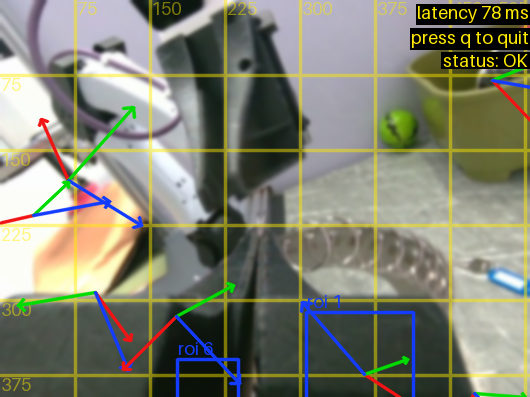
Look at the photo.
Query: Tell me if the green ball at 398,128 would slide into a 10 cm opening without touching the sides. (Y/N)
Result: Y
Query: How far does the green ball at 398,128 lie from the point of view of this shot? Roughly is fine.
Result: approximately 67 cm
